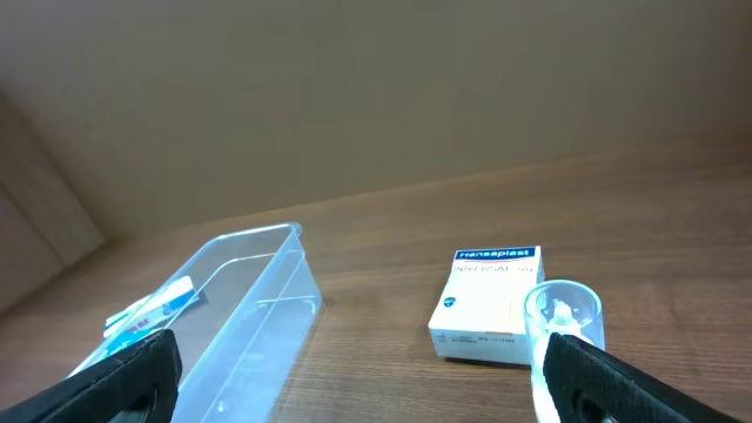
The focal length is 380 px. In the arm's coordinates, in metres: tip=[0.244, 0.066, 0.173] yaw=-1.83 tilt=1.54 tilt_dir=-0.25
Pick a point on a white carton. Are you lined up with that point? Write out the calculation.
White carton: pixel (488, 302)
Spot straight below the gripper: below the image
Gap right in the image: about 0.048 m
Gap up in the image: about 0.168 m
Image right, in the arm's axes = (cos(yaw), sin(yaw)) = (cos(-1.83), sin(-1.83)) = (-0.256, -0.967)
Image up, in the arm's axes = (-sin(yaw), cos(yaw)) = (0.967, -0.256)
Move = gap right * image right + gap up * image up = 0.048 * (-0.256, -0.967) + 0.168 * (0.967, -0.256) = (0.150, -0.089) m
New position = tip + move = (0.244, 0.066) + (0.150, -0.089) = (0.394, -0.023) m
Distance to move = sqrt(0.150^2 + (-0.089)^2) = 0.174 m
Lined up (within 0.02 m)? 0.174 >= 0.02, so no
